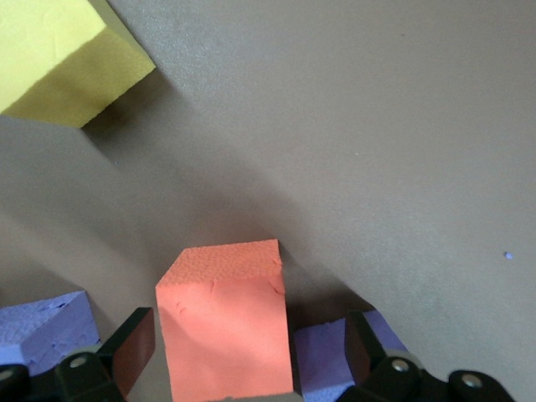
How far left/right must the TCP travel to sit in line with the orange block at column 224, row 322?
Just about 0.011 meters left.
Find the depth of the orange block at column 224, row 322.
I'd estimate 0.151 meters.
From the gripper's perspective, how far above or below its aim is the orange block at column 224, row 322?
Estimate: 0.008 meters up.
